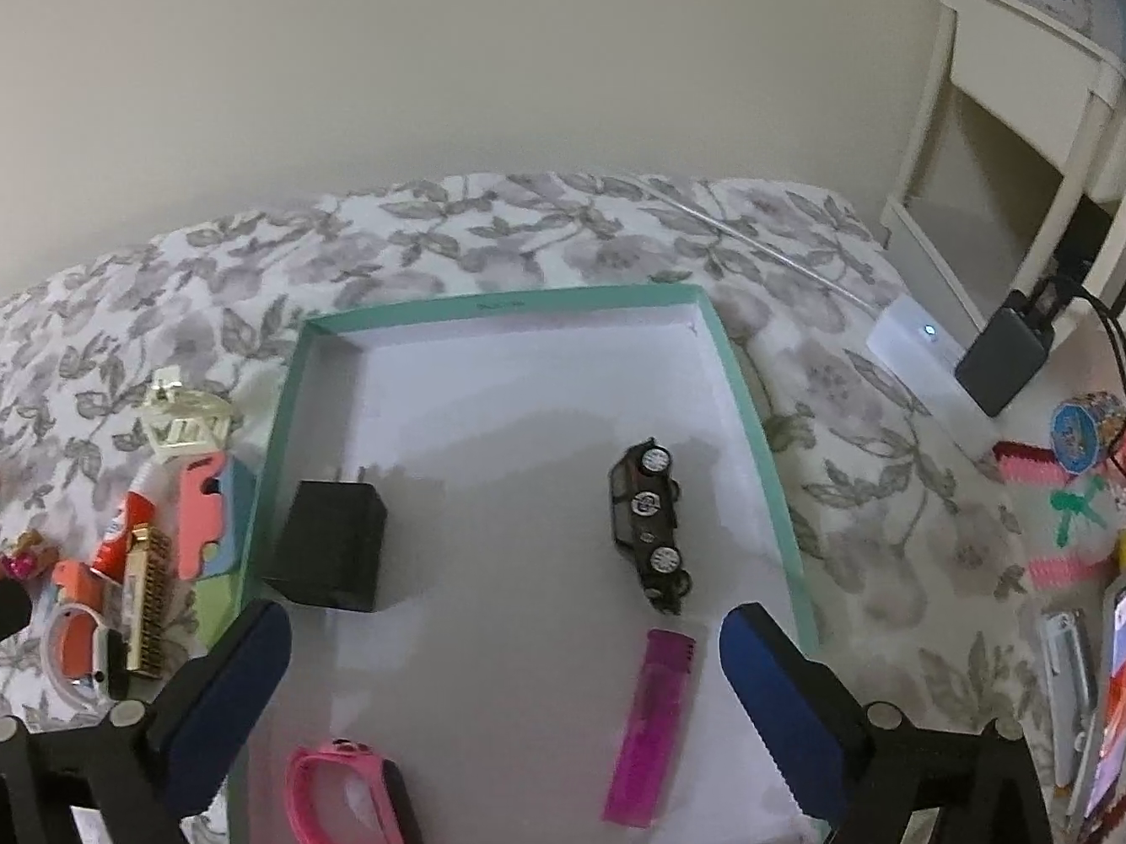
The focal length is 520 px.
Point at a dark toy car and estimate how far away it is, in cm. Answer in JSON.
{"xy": [643, 495], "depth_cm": 20.3}
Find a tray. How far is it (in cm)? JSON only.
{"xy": [489, 415], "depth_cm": 26.7}
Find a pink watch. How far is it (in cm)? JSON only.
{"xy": [386, 784], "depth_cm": 16.1}
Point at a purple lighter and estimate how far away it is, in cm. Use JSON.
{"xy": [658, 704], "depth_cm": 17.9}
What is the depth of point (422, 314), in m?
0.285
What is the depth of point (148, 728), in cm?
6.0
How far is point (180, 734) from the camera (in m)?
0.061
